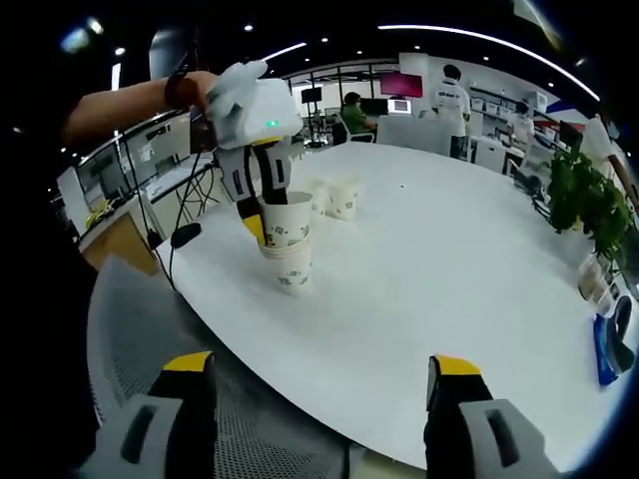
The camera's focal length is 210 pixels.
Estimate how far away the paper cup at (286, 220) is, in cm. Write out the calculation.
True span: about 5.4 cm
Endpoints: (264, 220), (309, 220)
Span in pixels = 309 - 264 = 45 px
Depth = focal length * true span / span in pixels = 210 * 5.4 / 45 = 25.2 cm
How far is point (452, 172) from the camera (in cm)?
69.8
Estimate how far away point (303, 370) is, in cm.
22.7
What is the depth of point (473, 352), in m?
0.203
